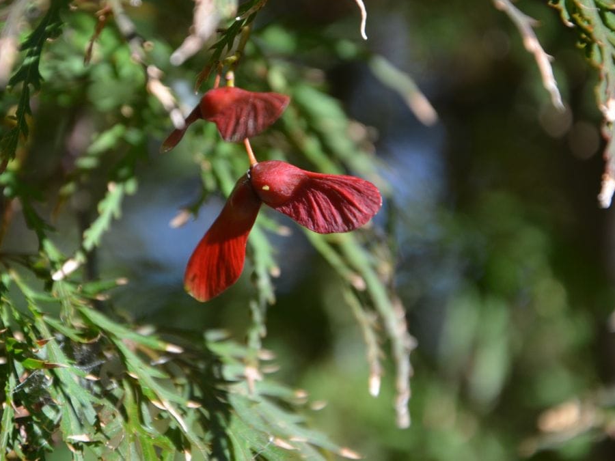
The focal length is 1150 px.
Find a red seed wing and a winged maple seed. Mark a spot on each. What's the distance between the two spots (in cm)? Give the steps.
Red seed wing: at (223, 246), depth ≈ 15.5 cm
Winged maple seed: at (284, 199), depth ≈ 15.2 cm
Difference in the image plane ≈ 1.0 cm
Depth difference = 15.5 - 15.2 = 0.3 cm
Total distance = sqrt(difference in the image plane^2 + depth difference^2) = sqrt(1.0^2 + 0.3^2) = 1.0 cm
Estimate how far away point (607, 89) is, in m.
0.152
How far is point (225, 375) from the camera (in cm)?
18.7
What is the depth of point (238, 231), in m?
0.154
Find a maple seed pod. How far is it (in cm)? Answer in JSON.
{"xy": [316, 197], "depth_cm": 15.2}
